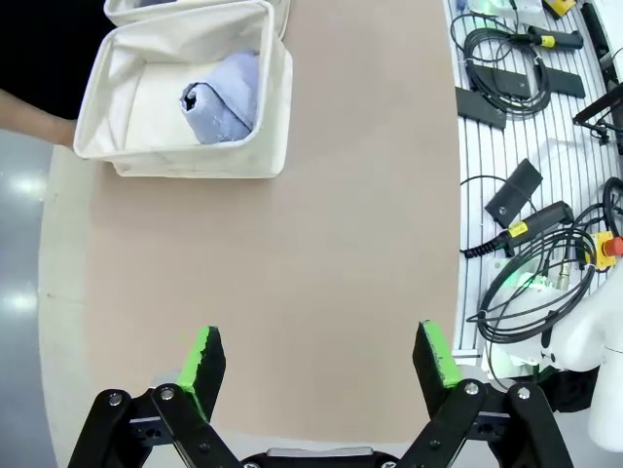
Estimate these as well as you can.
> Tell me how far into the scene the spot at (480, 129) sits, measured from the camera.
0.636 m
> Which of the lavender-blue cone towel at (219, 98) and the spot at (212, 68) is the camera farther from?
the spot at (212, 68)
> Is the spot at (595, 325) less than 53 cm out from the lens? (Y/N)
Y
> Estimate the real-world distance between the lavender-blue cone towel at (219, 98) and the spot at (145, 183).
0.241 m
